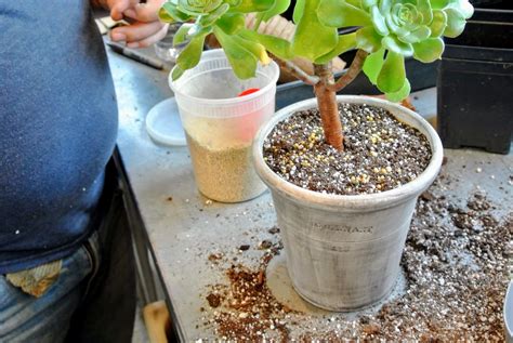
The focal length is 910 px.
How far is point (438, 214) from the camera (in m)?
0.967
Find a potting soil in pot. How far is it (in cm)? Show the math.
Location: (359, 158)
Endpoints: (264, 152), (429, 152)
Size in pixels = 429 - 264 = 165 px
Physical size ~ 15.4 cm
Distance from the camera = focal length * physical size / size in pixels = 910 * 15.4 / 165 = 84.9 cm
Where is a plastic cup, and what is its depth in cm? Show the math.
Location: (224, 124)
Endpoints: (221, 50), (227, 201)
Size in pixels = sqrt((227 - 221)**2 + (201 - 50)**2) = 151 px
Physical size ~ 16.5 cm
Distance from the camera = focal length * physical size / size in pixels = 910 * 16.5 / 151 = 99.4 cm
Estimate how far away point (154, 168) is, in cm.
108.0
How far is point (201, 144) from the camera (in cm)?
98.4
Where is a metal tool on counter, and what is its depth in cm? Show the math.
Location: (135, 55)
Endpoints: (107, 43), (162, 67)
Size in pixels = sqrt((162 - 107)**2 + (67 - 43)**2) = 60 px
Physical size ~ 8.6 cm
Distance from the camera = focal length * physical size / size in pixels = 910 * 8.6 / 60 = 130.4 cm
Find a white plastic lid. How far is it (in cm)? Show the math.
Location: (166, 123)
Endpoints: (159, 103), (173, 145)
Size in pixels = sqrt((173 - 159)**2 + (145 - 103)**2) = 44 px
Physical size ~ 5.6 cm
Distance from the camera = focal length * physical size / size in pixels = 910 * 5.6 / 44 = 115.8 cm
